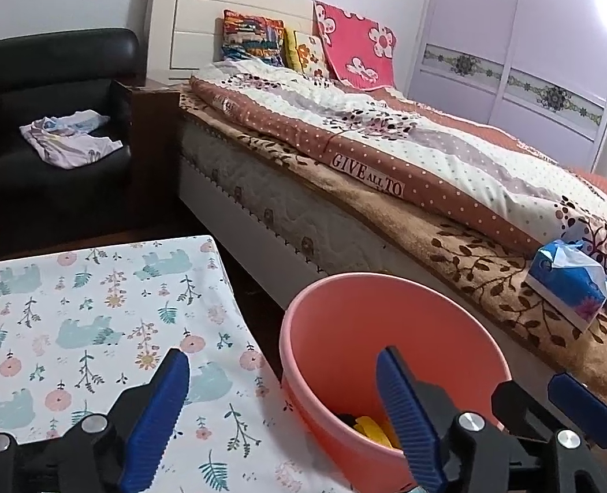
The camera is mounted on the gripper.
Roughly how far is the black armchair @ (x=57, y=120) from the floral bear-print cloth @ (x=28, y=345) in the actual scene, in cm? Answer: 122.5 cm
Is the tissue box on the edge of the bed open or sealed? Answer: Open, with a tissue sticking out
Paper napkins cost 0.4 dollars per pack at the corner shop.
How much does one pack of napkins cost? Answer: 0.4 dollars
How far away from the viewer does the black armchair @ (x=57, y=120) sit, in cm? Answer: 106.5 cm
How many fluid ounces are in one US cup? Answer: 8 fluid ounces
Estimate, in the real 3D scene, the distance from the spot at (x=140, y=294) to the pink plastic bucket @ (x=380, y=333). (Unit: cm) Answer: 26.9 cm
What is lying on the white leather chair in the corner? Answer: The chair is black; a light-coloured cloth lies on it
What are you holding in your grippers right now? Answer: Nothing; they look empty
